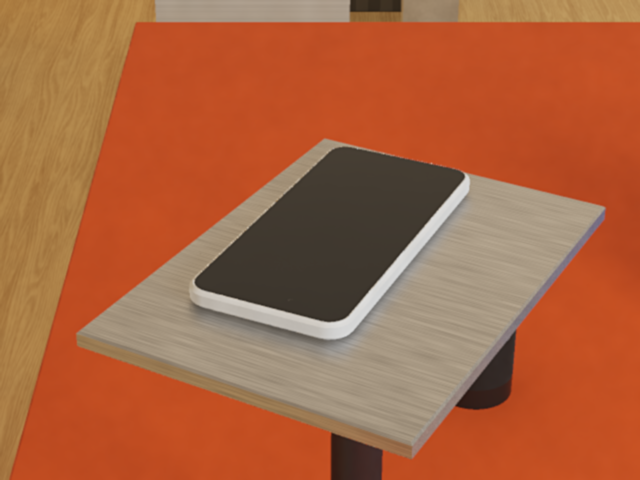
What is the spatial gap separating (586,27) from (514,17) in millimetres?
1848

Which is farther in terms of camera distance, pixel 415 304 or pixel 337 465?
pixel 337 465

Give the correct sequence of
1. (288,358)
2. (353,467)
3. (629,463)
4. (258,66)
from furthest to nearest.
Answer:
(258,66) > (629,463) > (353,467) > (288,358)

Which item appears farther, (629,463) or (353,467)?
(629,463)

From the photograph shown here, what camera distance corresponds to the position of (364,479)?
68.0 centimetres

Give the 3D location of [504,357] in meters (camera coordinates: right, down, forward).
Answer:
(0.117, 0.074, 0.924)

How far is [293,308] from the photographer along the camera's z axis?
589 millimetres

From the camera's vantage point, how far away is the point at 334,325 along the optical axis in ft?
1.904

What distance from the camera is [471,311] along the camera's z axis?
603 millimetres

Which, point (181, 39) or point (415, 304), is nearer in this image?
point (415, 304)

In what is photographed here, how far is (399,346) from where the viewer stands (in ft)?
1.905

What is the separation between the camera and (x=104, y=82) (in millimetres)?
3006

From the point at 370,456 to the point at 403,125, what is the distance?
0.666 m

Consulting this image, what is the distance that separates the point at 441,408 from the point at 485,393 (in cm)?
39.2

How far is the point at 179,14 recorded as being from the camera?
2.146 meters

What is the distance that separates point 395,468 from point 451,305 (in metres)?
0.299

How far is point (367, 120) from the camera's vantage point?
4.320ft

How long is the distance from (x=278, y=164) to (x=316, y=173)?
54.8 centimetres

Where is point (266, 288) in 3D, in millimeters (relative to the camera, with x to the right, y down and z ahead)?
(-22, 20, 603)

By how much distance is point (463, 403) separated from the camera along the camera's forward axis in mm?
936

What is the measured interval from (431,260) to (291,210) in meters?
0.069

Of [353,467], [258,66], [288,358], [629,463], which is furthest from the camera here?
[258,66]

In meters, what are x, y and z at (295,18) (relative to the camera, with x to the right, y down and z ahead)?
(-0.036, -0.326, 2.150)
